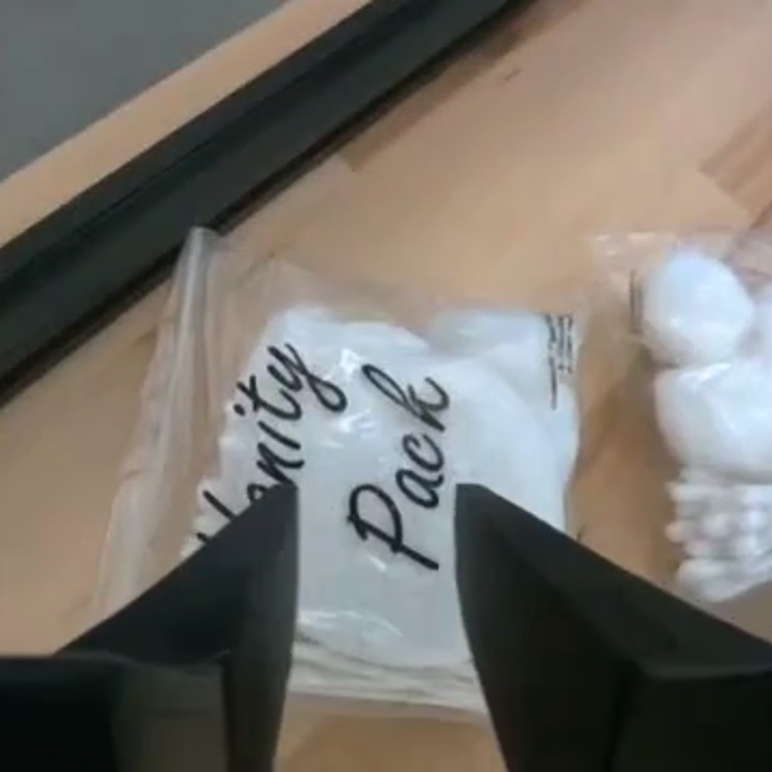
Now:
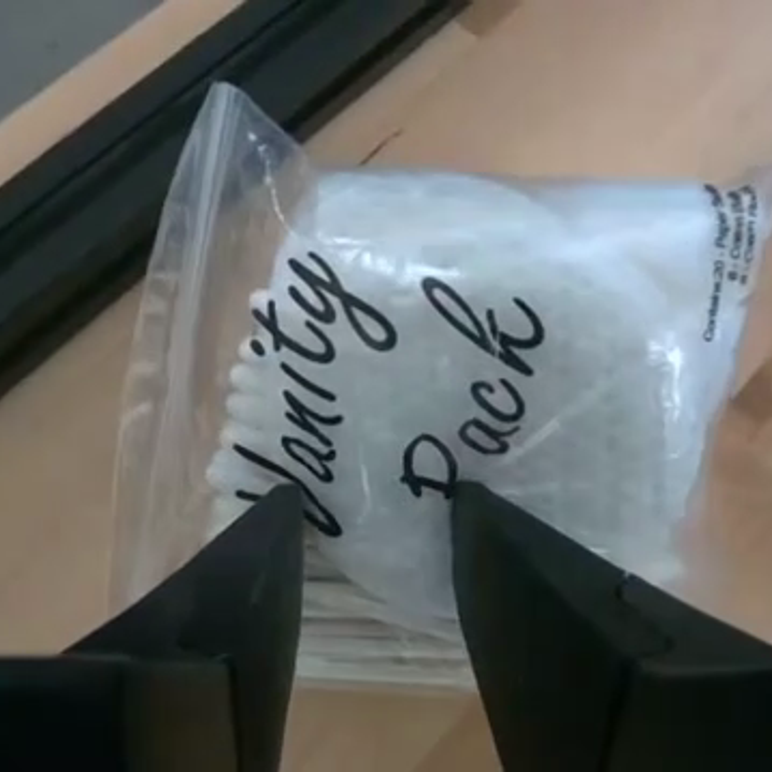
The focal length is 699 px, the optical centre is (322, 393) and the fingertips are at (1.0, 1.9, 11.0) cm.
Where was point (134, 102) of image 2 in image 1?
[83, 205]
